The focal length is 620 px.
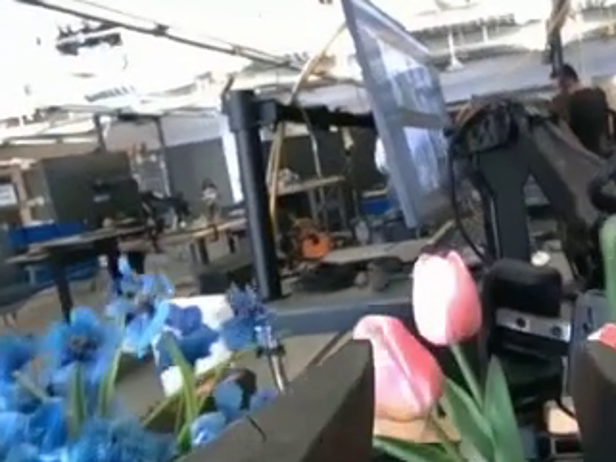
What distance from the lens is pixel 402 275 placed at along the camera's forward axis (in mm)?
1135

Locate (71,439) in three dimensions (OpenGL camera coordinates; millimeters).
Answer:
(-104, -94, -296)

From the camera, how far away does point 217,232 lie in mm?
5001

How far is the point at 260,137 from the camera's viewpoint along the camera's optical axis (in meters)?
1.190

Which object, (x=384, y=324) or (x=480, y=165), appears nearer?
(x=384, y=324)

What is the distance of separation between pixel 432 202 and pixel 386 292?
20.5cm

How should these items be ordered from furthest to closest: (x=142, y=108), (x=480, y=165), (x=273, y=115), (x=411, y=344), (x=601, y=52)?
(x=142, y=108) → (x=601, y=52) → (x=273, y=115) → (x=480, y=165) → (x=411, y=344)

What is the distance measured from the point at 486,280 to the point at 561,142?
23.0cm

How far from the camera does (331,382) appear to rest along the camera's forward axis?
8.5 cm

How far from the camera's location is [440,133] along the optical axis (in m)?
1.442

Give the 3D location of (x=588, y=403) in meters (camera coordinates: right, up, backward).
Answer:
(0.044, -0.027, -0.091)

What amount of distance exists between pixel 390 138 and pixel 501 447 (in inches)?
31.70

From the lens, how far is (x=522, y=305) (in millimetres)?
327

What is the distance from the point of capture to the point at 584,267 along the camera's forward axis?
40.3 centimetres

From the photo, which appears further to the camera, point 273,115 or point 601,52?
point 601,52

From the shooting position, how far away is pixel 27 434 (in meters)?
0.304

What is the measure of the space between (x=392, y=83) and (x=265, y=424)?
3.701ft

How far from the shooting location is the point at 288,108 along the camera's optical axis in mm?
1188

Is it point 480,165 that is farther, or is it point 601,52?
point 601,52

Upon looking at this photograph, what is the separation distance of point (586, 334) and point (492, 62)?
5.065m

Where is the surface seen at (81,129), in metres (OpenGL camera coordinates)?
(-1.788, 0.816, -5.457)

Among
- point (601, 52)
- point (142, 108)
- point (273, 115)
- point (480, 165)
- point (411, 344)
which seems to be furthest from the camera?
point (142, 108)

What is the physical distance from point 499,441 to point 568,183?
0.259m
